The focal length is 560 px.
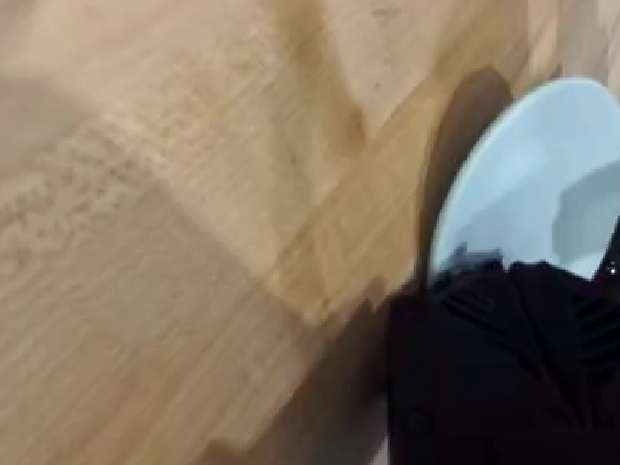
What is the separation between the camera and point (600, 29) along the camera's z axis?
14.57 inches

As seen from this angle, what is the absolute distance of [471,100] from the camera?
0.648 ft

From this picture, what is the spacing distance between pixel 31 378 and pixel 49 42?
4.6 cm

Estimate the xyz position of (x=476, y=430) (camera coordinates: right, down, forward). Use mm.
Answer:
(34, 40, 110)

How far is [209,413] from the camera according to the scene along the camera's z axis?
4.37 inches

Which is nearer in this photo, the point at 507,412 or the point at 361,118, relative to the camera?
the point at 507,412

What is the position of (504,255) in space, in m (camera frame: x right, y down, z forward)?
(0.071, 0.008, 0.198)

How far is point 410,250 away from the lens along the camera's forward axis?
0.177 m

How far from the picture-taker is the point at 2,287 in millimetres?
78

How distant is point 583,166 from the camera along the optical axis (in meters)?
0.198

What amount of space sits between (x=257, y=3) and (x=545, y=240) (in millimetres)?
148

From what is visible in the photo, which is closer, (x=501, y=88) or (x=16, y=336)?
(x=16, y=336)

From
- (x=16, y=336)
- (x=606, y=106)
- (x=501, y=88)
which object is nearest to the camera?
(x=16, y=336)

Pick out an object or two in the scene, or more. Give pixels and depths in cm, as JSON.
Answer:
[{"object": "blue plate", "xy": [542, 181], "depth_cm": 19.5}]

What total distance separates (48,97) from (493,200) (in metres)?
0.146

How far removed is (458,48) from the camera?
182 millimetres

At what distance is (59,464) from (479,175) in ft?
0.478

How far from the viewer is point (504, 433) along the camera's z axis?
4.22 inches
